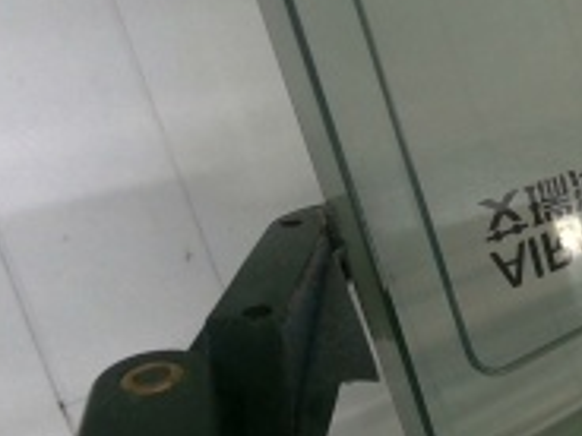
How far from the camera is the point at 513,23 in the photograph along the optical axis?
14.5 centimetres

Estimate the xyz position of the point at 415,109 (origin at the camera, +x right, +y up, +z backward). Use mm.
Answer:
(25, 22, -138)

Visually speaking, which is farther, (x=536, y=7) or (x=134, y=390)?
(x=536, y=7)

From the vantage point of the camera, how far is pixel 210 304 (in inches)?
4.97

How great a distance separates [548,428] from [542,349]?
16 mm

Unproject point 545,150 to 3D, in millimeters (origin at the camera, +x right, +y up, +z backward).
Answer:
(55, 15, -142)

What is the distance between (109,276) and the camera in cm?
12.4

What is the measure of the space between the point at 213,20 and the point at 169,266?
47 mm

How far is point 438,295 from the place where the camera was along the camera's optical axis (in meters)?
0.133

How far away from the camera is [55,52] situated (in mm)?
128

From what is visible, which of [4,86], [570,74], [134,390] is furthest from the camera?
[570,74]

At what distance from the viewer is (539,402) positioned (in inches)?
5.24

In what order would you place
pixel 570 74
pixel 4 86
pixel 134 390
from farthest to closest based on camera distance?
pixel 570 74 → pixel 4 86 → pixel 134 390

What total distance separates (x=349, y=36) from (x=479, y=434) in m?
0.083

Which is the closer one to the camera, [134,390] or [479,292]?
[134,390]

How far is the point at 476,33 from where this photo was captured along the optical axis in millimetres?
143

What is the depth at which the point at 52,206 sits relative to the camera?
4.90 inches

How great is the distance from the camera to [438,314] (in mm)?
133

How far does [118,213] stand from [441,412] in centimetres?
6.9

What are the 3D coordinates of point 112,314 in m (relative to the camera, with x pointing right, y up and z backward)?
(-0.029, -0.016, -0.123)

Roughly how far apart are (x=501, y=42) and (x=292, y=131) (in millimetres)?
51
